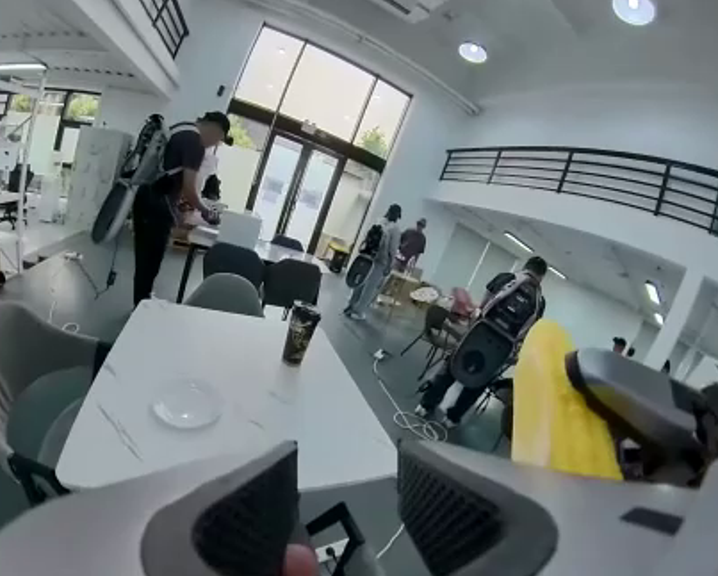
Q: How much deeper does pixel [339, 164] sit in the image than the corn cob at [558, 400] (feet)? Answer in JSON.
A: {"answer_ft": 17.4}
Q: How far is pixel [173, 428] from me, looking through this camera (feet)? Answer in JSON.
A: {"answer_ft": 1.3}
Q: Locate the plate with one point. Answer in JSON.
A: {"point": [184, 407]}
